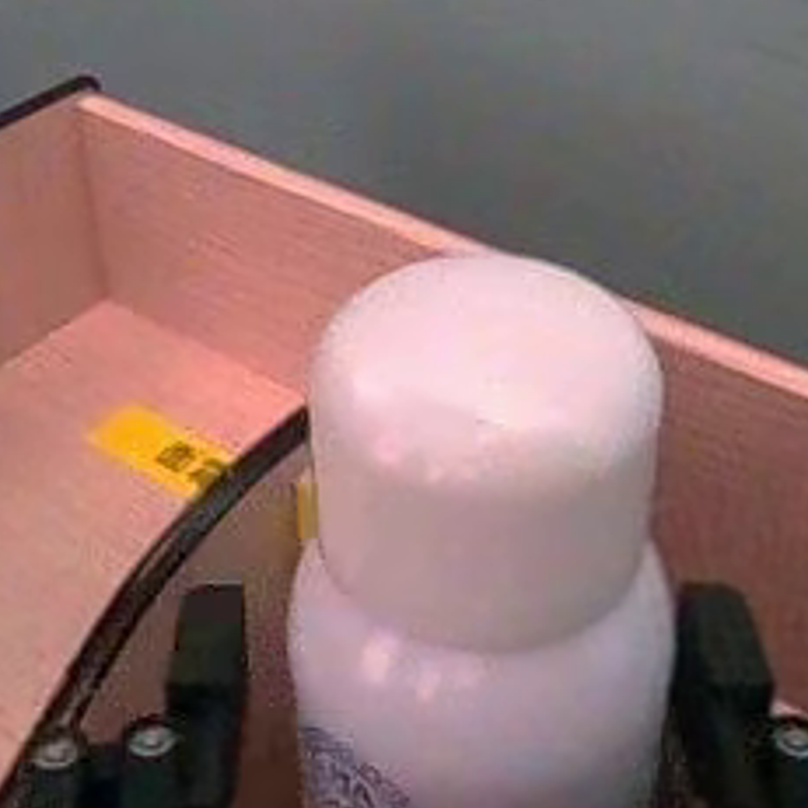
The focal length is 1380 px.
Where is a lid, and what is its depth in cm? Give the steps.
Pixel: (484, 393)
Opposite edges: (313, 451), (652, 451)
Size in pixels = 652 - 313 = 339 px
Real size ~ 3.3 cm
Depth = focal length * real size / size in pixels = 1380 * 3.3 / 339 = 13.4 cm
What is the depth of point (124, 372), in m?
0.31
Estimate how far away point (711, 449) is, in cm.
22.9
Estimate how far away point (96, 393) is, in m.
0.30
